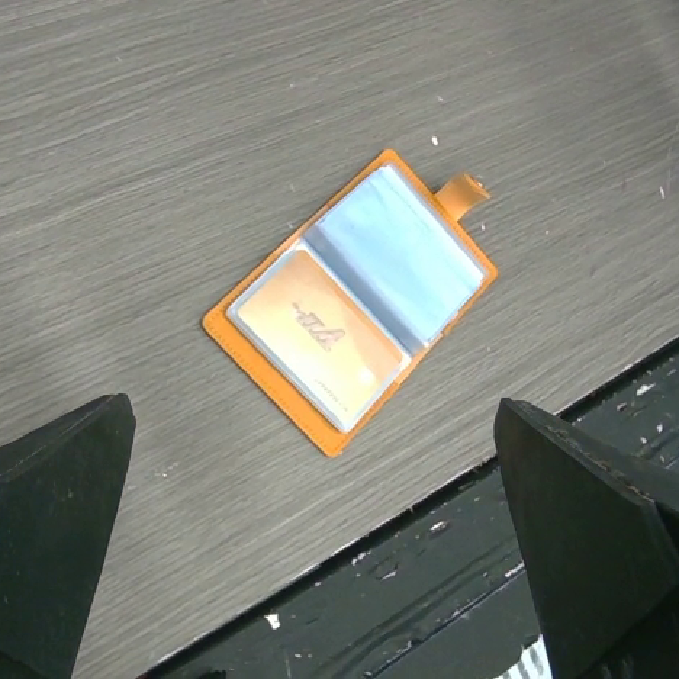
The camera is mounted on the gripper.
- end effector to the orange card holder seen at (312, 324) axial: 14 cm
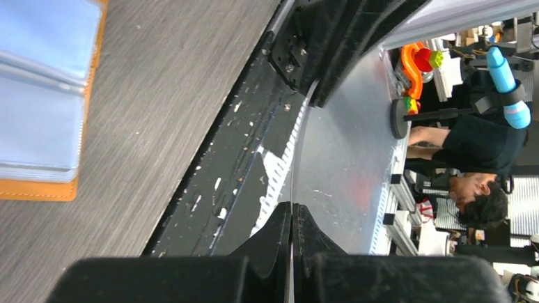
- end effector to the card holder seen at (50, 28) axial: 12 cm
